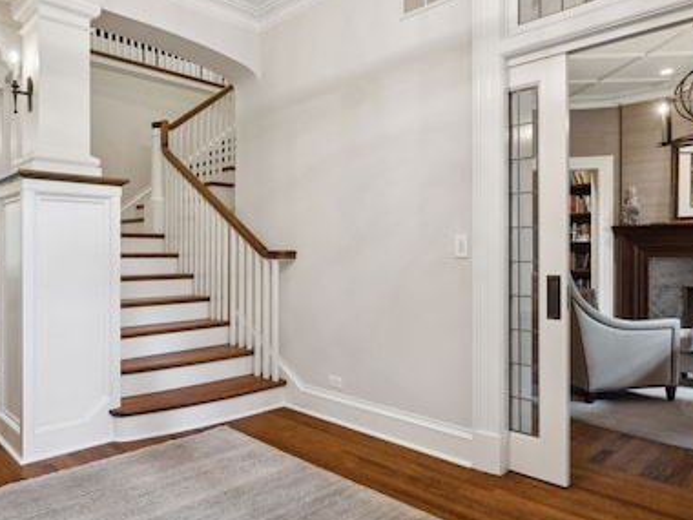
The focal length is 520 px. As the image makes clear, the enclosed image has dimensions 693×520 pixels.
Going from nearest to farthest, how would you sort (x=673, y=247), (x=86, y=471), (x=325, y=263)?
(x=86, y=471), (x=325, y=263), (x=673, y=247)

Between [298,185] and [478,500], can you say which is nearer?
[478,500]

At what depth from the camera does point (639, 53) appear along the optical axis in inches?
204

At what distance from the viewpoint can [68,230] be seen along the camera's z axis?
9.02ft

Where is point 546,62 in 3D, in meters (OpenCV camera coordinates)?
(0.96, -0.99, 2.79)

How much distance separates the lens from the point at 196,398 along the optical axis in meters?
3.30

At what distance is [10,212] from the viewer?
2756 mm

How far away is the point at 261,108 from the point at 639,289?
487cm

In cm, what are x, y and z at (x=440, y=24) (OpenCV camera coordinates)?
(50, -134, 306)

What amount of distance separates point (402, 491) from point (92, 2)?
3.26m

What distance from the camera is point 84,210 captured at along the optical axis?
282cm

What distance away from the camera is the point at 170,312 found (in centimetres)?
403

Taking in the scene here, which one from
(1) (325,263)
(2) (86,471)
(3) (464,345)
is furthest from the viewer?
(1) (325,263)

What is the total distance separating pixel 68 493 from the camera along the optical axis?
2.28 metres

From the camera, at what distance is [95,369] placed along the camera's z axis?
9.45 feet

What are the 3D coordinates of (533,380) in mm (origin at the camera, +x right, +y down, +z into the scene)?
(920, 613, 2880)

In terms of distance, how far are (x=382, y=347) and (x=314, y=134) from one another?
5.11ft

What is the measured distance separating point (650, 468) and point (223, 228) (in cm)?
311

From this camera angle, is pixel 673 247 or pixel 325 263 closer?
pixel 325 263

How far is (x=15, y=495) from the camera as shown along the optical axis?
7.29 feet

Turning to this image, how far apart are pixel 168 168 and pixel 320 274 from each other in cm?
214

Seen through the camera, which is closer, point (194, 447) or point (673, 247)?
point (194, 447)

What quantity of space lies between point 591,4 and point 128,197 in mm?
4908
